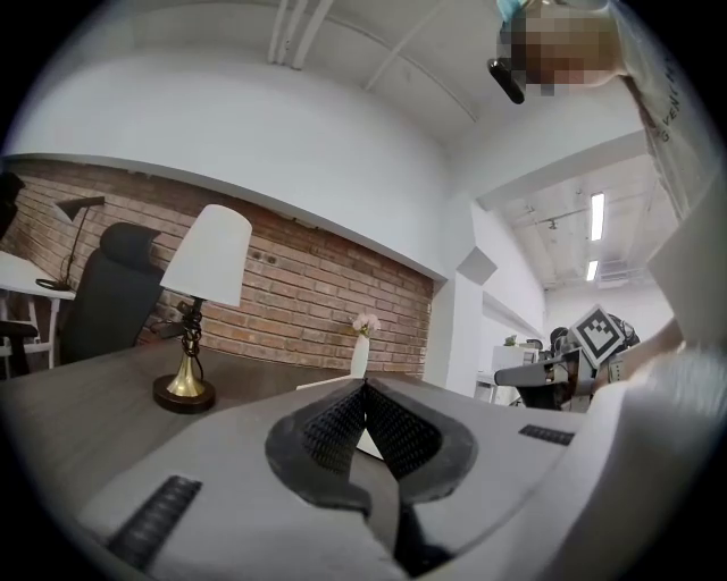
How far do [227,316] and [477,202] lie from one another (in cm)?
185.9

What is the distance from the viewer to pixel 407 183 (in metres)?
1.107

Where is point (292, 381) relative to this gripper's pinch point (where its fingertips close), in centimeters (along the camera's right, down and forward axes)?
(-25.6, 26.2, 41.5)

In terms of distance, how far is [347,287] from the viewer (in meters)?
0.919

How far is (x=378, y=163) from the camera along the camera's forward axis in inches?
39.29

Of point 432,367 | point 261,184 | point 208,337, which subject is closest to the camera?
point 208,337

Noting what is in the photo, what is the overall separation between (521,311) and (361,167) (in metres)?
2.857

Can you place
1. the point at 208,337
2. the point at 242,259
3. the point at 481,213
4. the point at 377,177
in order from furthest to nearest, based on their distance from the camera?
the point at 481,213 → the point at 377,177 → the point at 208,337 → the point at 242,259

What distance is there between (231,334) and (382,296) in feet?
2.648

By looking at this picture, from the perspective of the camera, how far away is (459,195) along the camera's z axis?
1.224 m

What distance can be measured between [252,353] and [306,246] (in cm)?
56.7

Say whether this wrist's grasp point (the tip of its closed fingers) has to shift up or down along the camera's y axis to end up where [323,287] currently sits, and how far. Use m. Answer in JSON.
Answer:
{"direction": "up", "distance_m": 0.068}

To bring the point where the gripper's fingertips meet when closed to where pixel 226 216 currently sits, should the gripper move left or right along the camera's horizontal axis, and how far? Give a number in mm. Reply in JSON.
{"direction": "left", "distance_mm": 270}

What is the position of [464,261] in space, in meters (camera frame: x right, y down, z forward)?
(0.696, -0.204, 1.093)

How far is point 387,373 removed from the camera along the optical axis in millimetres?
922

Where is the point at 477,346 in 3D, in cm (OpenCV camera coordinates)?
(88.2, 43.9, 116.2)

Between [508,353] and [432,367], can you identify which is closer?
[432,367]

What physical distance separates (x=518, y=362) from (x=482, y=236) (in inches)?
43.92

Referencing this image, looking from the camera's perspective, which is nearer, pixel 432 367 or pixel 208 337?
pixel 208 337

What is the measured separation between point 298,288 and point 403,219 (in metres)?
0.758

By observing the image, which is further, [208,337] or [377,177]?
[377,177]

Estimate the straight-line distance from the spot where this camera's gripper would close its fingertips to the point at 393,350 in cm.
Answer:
97.4

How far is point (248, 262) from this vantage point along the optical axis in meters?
0.688

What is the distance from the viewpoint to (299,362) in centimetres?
74.2

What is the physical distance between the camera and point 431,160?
1.354 metres

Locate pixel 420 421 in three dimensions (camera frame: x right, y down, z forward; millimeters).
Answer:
(24, 56, 61)

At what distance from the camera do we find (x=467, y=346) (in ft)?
3.576
